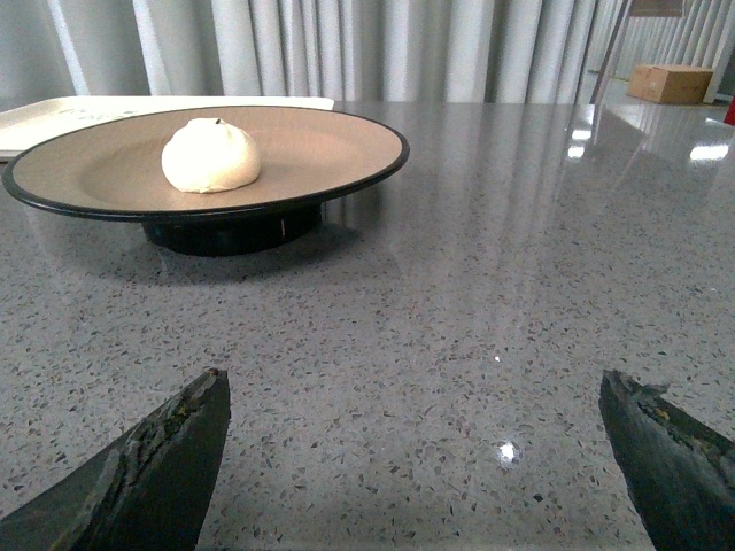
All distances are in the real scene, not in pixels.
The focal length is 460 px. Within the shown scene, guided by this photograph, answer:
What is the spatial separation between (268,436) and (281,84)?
64.0 centimetres

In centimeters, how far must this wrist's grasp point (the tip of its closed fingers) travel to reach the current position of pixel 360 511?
5.1

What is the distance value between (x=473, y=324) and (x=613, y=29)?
2.322ft

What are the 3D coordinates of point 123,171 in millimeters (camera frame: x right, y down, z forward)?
(-160, -72, 297)

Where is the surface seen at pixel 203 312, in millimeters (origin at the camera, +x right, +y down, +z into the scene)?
(-75, 15, 209)

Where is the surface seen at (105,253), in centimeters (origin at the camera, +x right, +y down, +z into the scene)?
(-15.0, -1.6, 26.0)

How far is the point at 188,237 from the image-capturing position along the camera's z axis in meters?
0.249

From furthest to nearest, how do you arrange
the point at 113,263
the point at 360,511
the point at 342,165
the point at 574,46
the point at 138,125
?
the point at 574,46 > the point at 138,125 > the point at 342,165 > the point at 113,263 > the point at 360,511

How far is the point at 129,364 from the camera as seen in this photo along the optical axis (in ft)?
0.583

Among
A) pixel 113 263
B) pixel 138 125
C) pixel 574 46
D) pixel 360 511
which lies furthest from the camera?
pixel 574 46

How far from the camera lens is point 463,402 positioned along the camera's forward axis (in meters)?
0.163

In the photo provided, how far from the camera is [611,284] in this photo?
23.6 cm

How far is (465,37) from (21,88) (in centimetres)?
68.4

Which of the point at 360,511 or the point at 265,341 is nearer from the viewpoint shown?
the point at 360,511

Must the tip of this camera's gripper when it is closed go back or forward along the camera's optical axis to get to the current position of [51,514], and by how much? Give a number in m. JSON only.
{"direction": "back", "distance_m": 0.041}

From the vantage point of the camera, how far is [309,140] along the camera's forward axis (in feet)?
1.120

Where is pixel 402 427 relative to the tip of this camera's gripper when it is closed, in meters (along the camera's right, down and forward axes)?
(0.004, 0.026, 0.052)

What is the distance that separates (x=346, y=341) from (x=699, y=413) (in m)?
0.132

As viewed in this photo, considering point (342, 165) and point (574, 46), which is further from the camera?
point (574, 46)

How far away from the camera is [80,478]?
6.6 centimetres

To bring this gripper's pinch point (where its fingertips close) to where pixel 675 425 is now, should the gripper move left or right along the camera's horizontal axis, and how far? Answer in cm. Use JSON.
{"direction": "right", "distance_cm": 4.6}

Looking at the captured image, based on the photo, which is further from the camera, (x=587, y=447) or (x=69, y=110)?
(x=69, y=110)

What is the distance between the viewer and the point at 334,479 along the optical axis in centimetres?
13.5

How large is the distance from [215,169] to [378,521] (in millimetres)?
211

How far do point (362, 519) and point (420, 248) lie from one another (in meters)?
0.171

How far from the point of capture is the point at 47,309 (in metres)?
0.210

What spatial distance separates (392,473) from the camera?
137 mm
